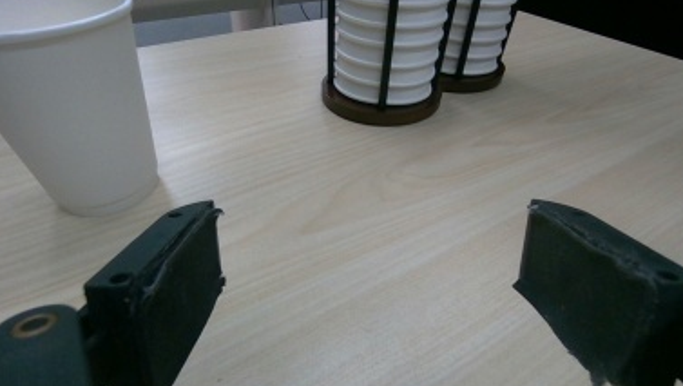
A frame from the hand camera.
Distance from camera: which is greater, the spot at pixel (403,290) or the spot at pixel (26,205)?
the spot at pixel (26,205)
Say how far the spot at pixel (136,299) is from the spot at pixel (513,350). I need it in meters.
0.163m
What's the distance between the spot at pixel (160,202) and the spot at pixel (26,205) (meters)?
0.077m
